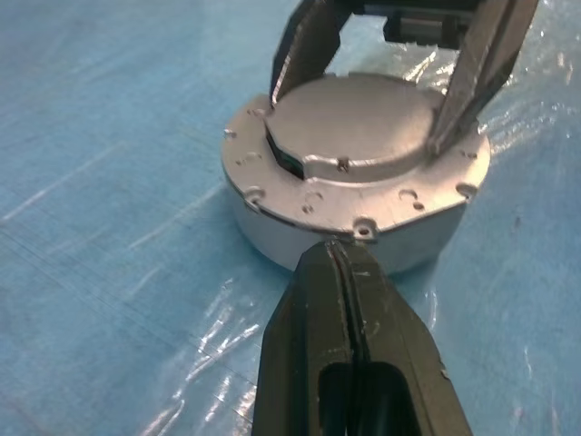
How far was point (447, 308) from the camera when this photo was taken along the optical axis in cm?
13.4

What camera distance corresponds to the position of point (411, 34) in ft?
0.483

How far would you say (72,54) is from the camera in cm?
24.0

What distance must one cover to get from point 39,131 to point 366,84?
171 mm

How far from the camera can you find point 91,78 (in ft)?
0.723

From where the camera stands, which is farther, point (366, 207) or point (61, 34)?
point (61, 34)

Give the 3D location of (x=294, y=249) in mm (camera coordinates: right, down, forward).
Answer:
(0, 9, 115)

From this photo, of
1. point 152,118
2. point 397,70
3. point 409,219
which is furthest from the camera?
point 397,70

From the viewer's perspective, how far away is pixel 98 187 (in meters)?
0.162

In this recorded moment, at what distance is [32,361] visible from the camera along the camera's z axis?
0.379 ft

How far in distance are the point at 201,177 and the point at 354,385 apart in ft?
0.423

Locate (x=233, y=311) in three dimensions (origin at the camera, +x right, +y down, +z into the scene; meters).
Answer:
(-0.021, 0.032, 0.127)

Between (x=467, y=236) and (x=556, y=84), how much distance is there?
0.520 ft

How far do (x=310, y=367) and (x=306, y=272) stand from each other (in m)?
0.023

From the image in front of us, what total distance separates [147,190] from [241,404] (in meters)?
0.101

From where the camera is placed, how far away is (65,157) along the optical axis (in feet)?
0.572

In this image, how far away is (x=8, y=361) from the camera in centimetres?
11.5

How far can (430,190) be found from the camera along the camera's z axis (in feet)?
0.351

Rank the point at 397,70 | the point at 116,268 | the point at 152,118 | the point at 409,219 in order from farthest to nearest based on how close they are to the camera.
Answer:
the point at 397,70 → the point at 152,118 → the point at 116,268 → the point at 409,219

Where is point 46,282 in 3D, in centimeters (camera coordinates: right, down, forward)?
(-9.3, 2.4, 13.3)

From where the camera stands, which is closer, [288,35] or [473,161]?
[473,161]

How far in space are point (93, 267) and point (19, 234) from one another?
40 millimetres

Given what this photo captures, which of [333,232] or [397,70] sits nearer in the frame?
[333,232]
